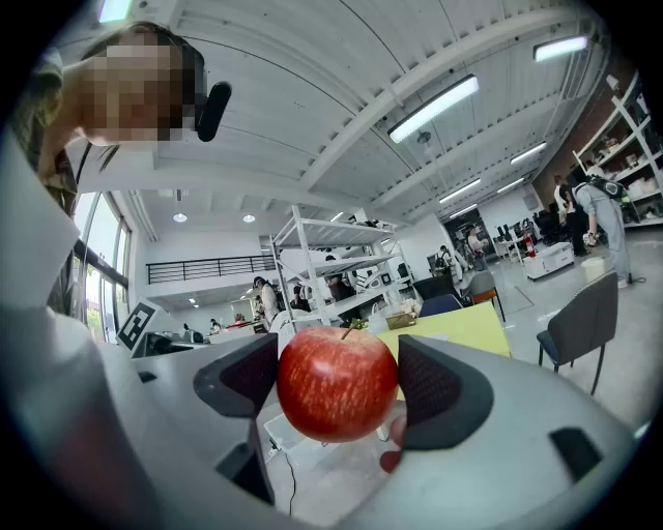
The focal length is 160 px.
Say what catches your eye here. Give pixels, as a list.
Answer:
- apple (337,383)

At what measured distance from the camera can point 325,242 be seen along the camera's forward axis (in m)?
2.23

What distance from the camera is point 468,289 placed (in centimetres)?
162.1

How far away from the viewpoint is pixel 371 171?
2.57 m

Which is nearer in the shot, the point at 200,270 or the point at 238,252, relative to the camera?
the point at 200,270

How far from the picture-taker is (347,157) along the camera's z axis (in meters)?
2.13

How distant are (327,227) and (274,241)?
2.151 feet

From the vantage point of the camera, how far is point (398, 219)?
486.0 centimetres

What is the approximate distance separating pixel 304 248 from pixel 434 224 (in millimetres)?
5898

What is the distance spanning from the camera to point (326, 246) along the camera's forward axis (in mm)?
2437

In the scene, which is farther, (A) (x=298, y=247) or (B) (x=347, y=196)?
(B) (x=347, y=196)

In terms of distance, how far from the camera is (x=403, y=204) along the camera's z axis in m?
4.31

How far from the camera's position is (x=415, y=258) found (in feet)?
19.59

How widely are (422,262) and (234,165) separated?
21.259 ft

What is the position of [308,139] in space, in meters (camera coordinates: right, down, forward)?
(-0.333, -1.518, 1.641)

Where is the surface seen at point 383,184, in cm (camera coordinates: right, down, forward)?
(104.2, -165.1, 309.1)

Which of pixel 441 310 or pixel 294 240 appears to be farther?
pixel 294 240

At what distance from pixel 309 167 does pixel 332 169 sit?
1.326ft
